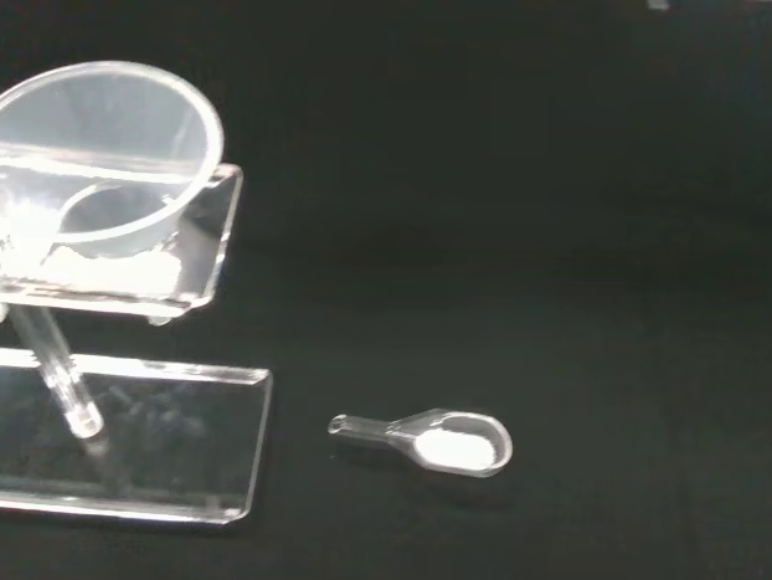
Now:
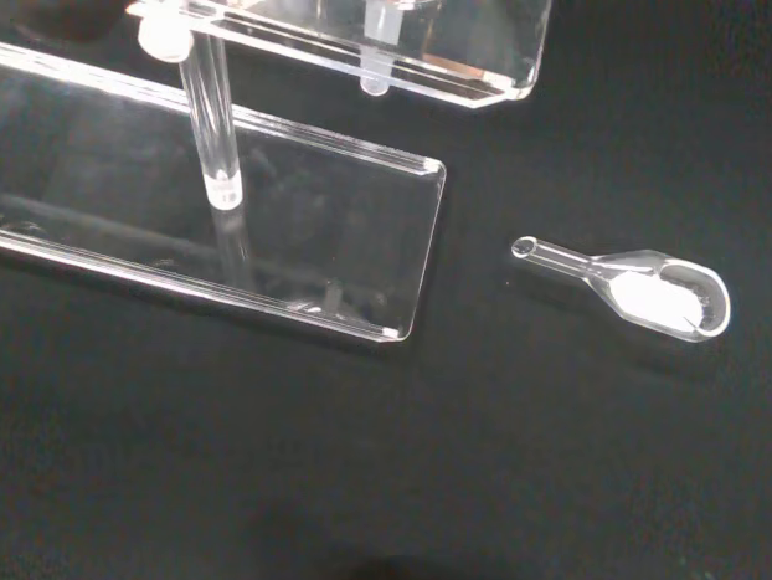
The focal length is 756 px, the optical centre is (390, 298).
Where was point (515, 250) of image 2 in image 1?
[331, 427]
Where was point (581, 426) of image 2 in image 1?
[401, 563]
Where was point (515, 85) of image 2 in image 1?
[199, 296]
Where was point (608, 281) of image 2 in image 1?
[409, 440]
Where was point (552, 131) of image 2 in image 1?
[357, 332]
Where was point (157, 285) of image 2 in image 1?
[33, 507]
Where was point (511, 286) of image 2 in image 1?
[333, 456]
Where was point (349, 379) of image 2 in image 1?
[198, 558]
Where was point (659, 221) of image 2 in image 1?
[449, 386]
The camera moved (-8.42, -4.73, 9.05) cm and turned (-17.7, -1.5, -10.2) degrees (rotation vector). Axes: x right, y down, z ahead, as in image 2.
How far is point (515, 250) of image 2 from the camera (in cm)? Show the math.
Match in image 1: (331, 427)
Lens distortion: small
Corrected for the turn = (331, 427) rotated by (17.7, 1.5, 10.2) degrees = (350, 182)
Parallax in x = 350 - 515 = -165 px
Pixels from centre = 350 - 390 = -40 px
Depth = (focal length · move right - pixels from centre · move ahead) / parallax = (756 · (-8.42) - (-40) · 9.05) / (-165) = (-6365.52 - (-362)) / (-165) = -6003.52 / (-165) = 36.4 cm
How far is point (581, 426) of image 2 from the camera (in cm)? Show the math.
Match in image 1: (401, 563)
Lens distortion: small
Corrected for the turn = (401, 563) rotated by (17.7, 1.5, 10.2) degrees = (395, 320)
Parallax in x = 395 - 581 = -186 px
Pixels from centre = 395 - 390 = 5 px
Depth = (focal length · move right - pixels from centre · move ahead) / parallax = (756 · (-8.42) - 5 · 9.05) / (-186) = (-6365.52 - 45.25) / (-186) = -6410.77 / (-186) = 34.5 cm
